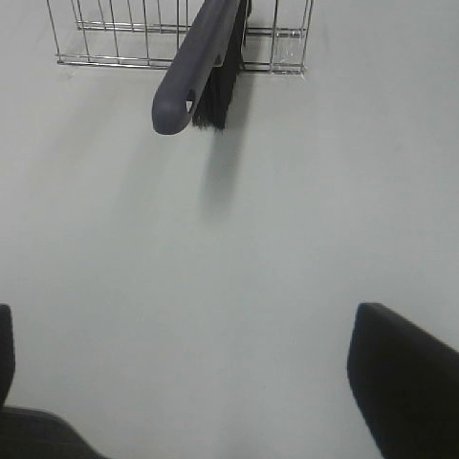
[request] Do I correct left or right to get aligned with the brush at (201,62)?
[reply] Should be right.
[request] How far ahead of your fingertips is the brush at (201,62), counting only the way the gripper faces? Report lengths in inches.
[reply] Looks like 11.2 inches.
